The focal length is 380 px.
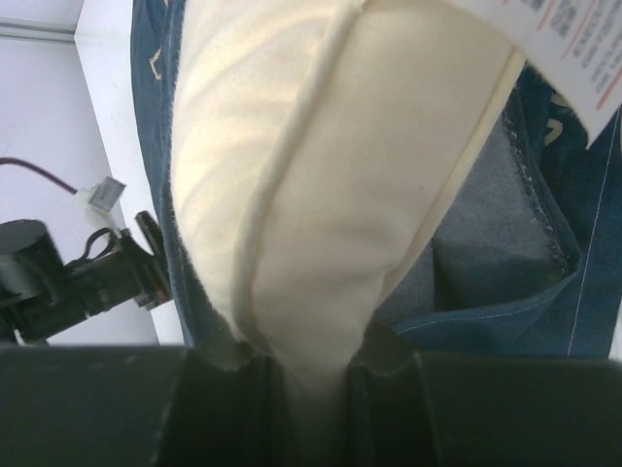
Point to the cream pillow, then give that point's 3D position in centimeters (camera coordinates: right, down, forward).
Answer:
(322, 195), at (0.2, -1.1, 9.0)

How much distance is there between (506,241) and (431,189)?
0.121m

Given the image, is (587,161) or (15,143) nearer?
(587,161)

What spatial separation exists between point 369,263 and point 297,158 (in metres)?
0.031

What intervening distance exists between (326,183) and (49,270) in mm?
365

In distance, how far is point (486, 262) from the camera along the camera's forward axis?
202 millimetres

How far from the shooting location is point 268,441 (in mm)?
63

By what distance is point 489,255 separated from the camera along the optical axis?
7.90 inches

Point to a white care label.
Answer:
[574, 49]

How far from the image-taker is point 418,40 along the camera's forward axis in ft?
0.290

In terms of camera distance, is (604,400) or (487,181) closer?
(604,400)

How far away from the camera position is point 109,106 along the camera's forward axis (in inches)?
30.59

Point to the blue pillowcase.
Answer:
(505, 292)

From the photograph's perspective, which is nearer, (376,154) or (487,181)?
(376,154)

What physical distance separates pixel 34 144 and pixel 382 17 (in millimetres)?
956

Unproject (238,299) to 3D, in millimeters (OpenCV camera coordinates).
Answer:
(-18, 14, 91)

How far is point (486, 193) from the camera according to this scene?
0.190 meters

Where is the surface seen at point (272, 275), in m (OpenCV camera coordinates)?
(-0.009, 0.009, 0.090)

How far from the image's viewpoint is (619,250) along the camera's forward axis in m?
0.193

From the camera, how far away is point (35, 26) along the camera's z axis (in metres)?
0.793
